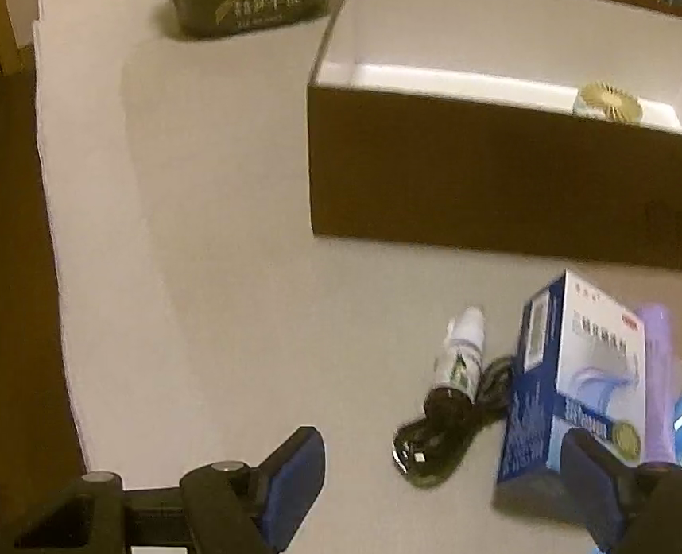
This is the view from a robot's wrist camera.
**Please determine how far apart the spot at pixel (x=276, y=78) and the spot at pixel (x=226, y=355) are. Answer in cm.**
31.0

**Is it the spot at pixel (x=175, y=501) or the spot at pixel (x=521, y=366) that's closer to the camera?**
spot at pixel (x=175, y=501)

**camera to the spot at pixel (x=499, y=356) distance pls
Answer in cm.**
34.3

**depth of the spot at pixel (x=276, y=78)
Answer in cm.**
54.8

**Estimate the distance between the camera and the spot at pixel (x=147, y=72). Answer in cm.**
56.7

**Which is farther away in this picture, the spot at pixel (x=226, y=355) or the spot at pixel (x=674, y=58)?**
spot at pixel (x=674, y=58)

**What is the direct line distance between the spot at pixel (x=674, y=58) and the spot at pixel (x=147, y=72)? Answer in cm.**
53.2

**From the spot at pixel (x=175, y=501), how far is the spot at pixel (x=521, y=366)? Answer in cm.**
24.1

